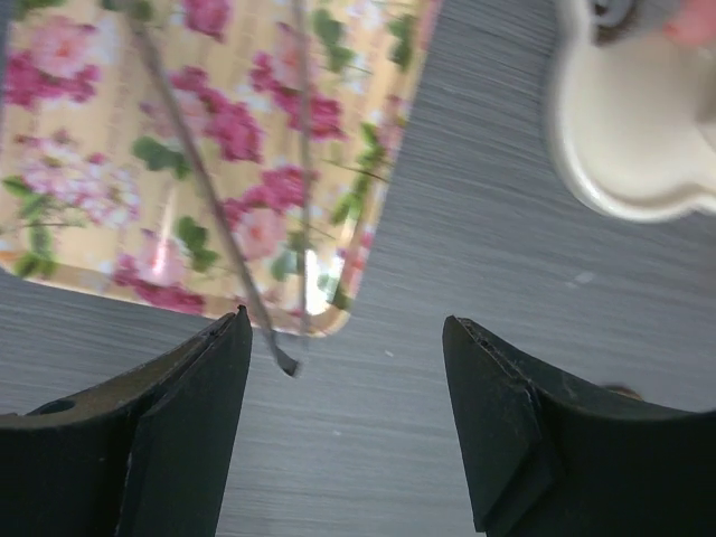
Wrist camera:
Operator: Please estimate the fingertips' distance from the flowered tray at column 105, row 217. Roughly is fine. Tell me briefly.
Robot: Around 195 mm, I'd say.
